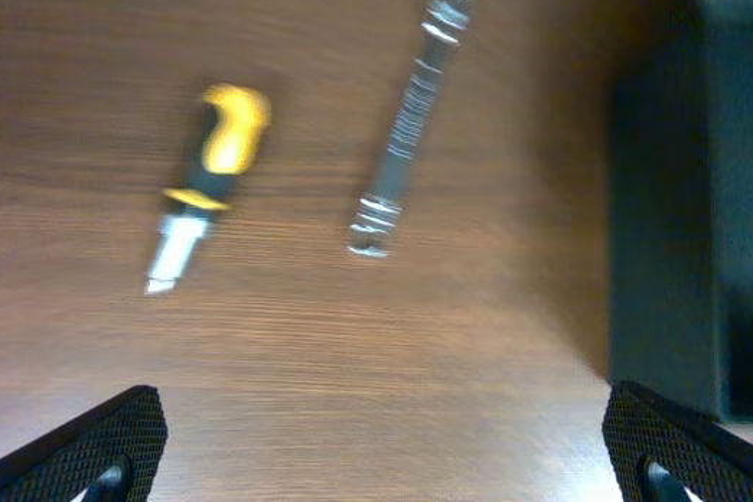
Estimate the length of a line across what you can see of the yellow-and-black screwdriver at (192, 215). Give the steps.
Physical size ≈ 12.0 cm
Edge pixels: (162, 291), (244, 88)
Apparent size = sqrt((244 - 162)^2 + (291 - 88)^2) = 219 px
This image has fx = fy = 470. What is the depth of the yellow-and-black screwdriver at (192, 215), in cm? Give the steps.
Depth = focal length * physical size / apparent size = 470 * 12.0 / 219 = 25.8 cm
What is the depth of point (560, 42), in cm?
28.8
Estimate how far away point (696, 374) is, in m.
0.203
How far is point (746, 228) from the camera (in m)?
0.281
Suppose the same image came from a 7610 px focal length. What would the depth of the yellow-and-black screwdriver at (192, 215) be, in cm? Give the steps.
Depth = focal length * physical size / apparent size = 7610 * 12.0 / 219 = 417.0 cm
